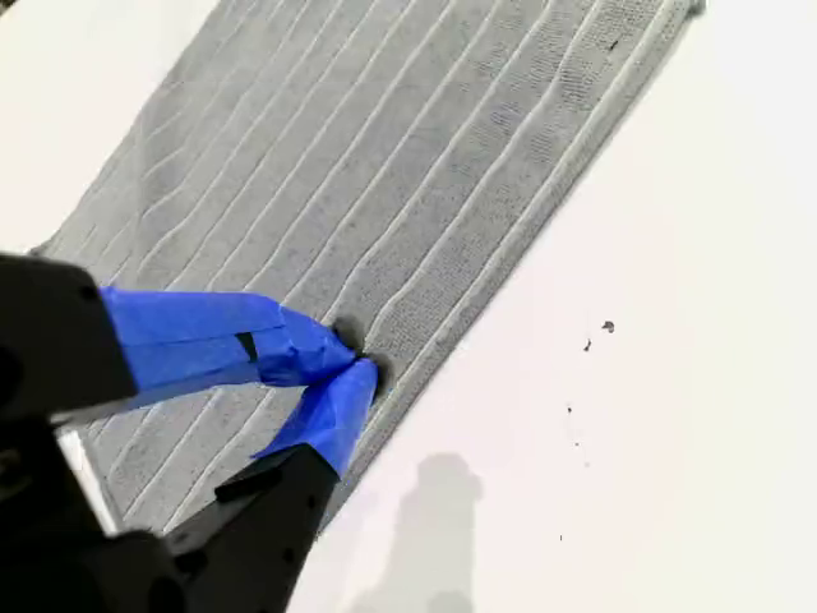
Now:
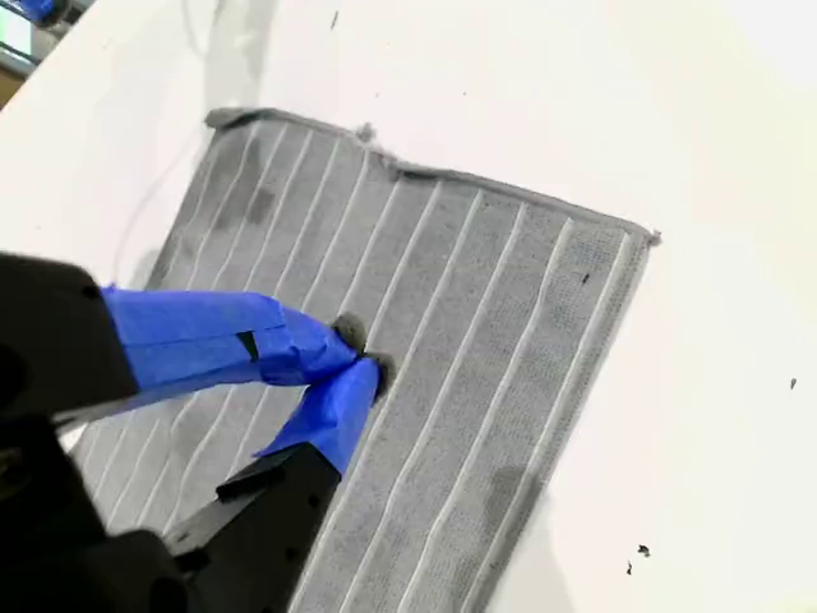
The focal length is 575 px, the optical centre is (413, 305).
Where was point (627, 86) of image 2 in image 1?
out of view
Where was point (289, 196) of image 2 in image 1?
out of view
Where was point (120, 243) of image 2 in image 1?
[120, 38]
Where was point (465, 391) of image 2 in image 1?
[444, 161]
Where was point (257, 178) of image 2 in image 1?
out of view
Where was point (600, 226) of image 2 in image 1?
out of view
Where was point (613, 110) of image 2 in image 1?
out of view
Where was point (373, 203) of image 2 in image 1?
out of view
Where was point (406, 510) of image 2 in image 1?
[356, 283]
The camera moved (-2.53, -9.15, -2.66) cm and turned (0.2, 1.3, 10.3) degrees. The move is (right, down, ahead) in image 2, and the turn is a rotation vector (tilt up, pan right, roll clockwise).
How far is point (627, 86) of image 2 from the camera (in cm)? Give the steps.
In image 1: out of view, so can't triangulate
Estimated depth ≈ 22.9 cm
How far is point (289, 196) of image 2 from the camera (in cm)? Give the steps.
In image 1: out of view, so can't triangulate
Estimated depth ≈ 31.3 cm
